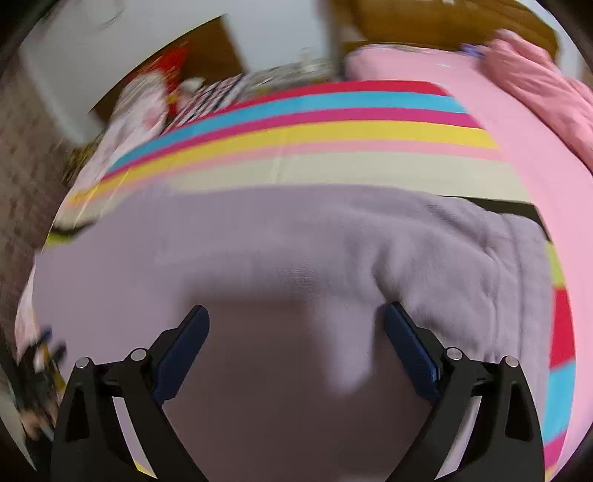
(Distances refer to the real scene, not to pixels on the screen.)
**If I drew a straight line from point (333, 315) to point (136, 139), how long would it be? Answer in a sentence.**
It's about 1.171 m.

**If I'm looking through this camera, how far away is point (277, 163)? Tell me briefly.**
Around 0.233 m.

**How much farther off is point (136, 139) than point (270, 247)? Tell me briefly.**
0.656 m behind.

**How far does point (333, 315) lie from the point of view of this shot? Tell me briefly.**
Approximately 0.116 m.

